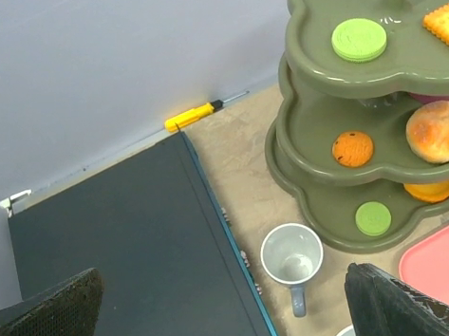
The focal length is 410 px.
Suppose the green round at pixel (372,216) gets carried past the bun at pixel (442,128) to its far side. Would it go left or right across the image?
right
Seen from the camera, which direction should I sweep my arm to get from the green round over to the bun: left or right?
right
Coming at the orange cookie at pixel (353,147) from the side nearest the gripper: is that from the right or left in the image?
left
